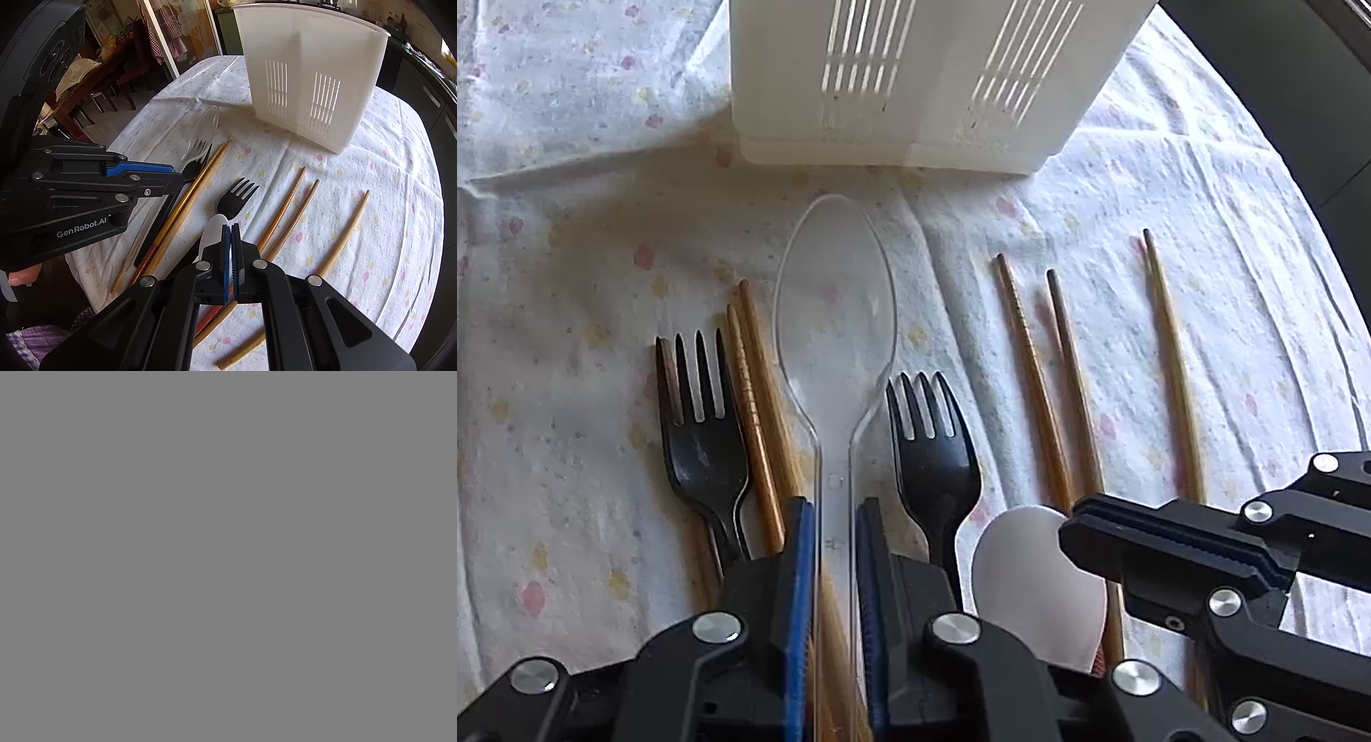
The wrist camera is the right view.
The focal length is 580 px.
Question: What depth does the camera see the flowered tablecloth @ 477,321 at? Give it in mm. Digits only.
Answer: 163

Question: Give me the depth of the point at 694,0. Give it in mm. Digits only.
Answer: 247

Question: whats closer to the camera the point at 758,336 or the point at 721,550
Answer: point at 721,550

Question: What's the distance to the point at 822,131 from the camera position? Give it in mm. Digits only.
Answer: 200

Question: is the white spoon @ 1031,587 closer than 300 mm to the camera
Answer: yes

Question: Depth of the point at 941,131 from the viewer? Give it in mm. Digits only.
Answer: 208

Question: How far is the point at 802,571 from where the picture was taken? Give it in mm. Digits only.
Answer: 93

